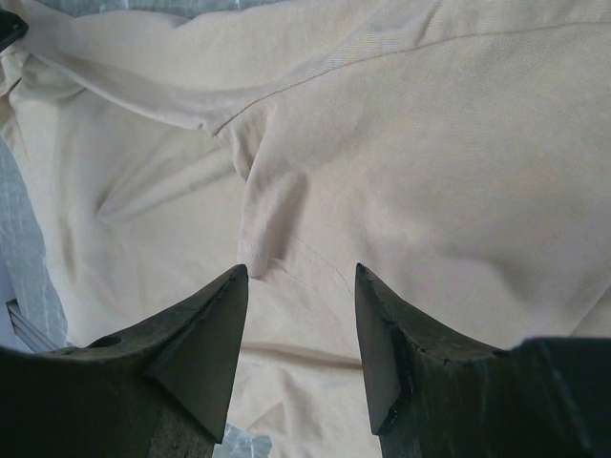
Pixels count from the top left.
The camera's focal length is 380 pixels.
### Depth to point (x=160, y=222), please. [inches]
It's about 12.4 inches away.

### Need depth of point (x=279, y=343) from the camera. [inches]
Somewhere near 10.5 inches.

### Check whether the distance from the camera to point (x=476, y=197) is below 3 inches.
no

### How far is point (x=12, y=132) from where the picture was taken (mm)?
It's about 447 millimeters away.

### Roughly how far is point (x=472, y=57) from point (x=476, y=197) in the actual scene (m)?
The distance is about 0.058 meters.

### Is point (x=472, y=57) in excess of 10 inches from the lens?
no

